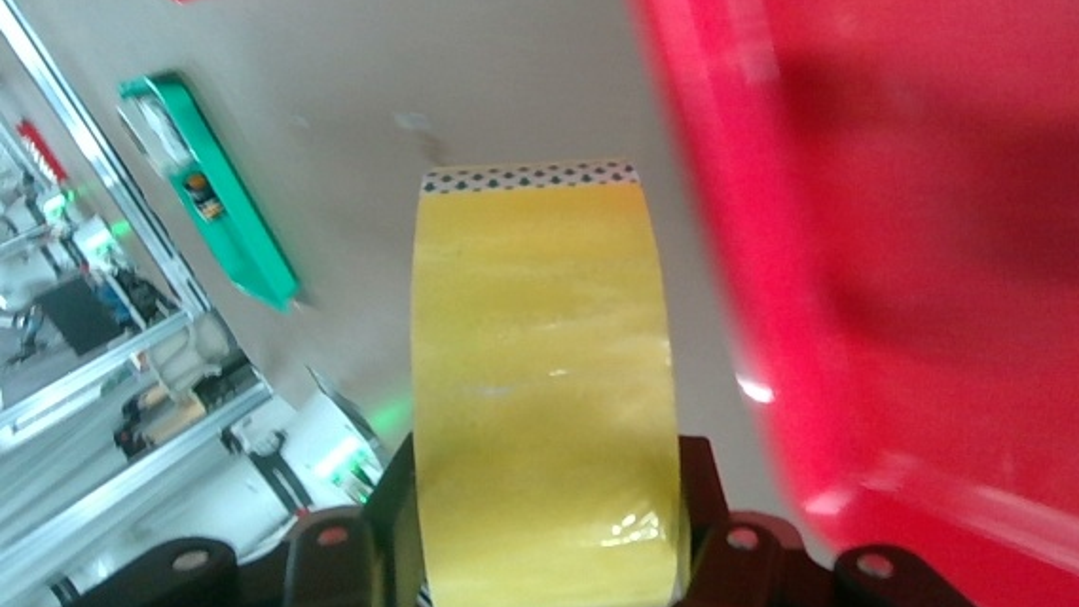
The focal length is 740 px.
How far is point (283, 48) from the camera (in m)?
0.57
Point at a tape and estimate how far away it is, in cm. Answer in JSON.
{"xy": [545, 431], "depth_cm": 14.0}
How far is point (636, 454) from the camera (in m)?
0.14
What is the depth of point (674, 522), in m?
0.14
